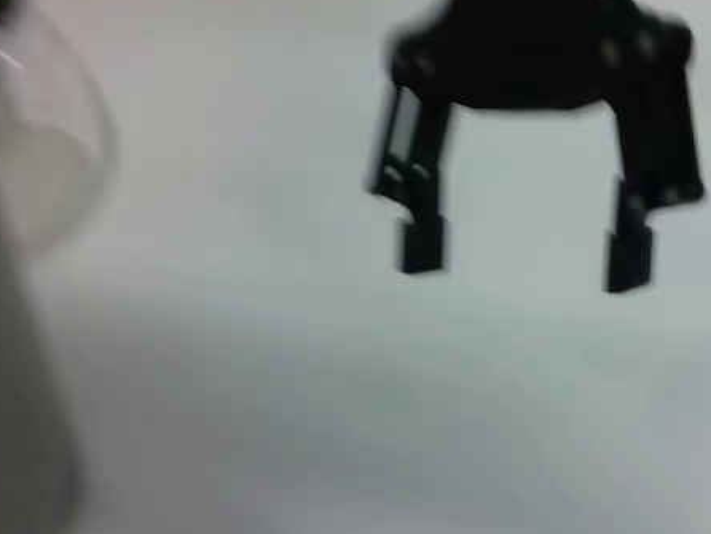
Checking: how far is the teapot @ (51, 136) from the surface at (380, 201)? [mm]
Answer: The distance of the teapot @ (51, 136) from the surface at (380, 201) is about 178 mm.
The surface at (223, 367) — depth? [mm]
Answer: The camera's distance to the surface at (223, 367) comes out to 426 mm.
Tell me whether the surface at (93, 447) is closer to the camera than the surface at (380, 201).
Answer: Yep.
